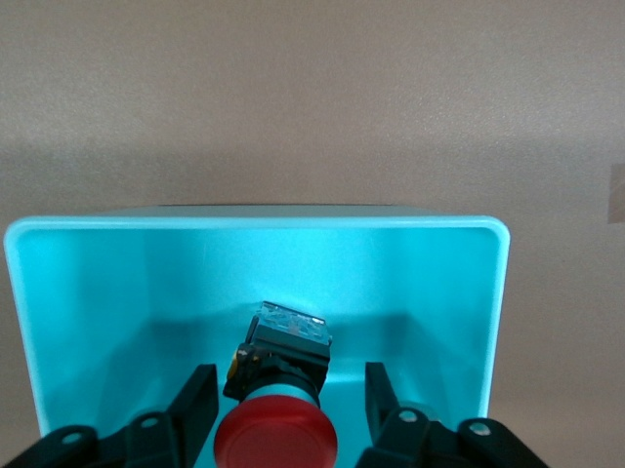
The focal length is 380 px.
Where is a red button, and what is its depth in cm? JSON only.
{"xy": [276, 431], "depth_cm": 10.8}
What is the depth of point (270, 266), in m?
0.18
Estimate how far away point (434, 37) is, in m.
0.16
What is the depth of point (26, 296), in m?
0.11
